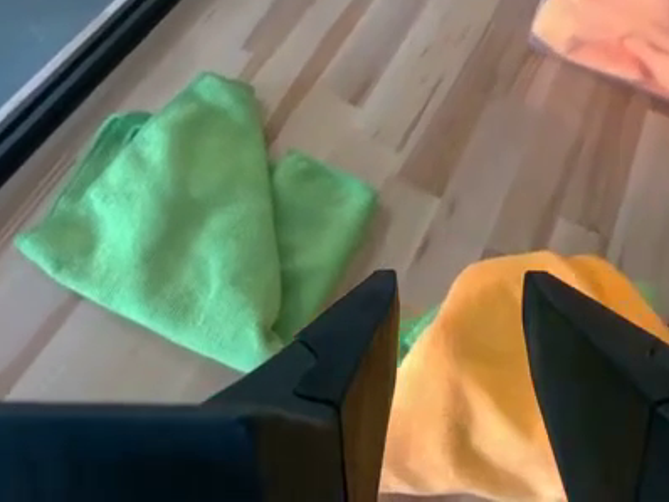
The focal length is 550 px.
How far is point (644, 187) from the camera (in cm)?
44.8
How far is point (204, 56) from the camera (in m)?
0.440
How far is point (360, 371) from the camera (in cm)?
6.6
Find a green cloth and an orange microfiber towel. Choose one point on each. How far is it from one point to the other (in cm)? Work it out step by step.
Green cloth: at (195, 235), depth: about 34.5 cm
Orange microfiber towel: at (468, 437), depth: about 29.7 cm
Difference in the image plane: about 20.0 cm
Depth difference = 34.5 - 29.7 = 4.8 cm
Total distance = sqrt(difference in the image plane^2 + depth difference^2) = sqrt(20.0^2 + 4.8^2) = 20.6 cm
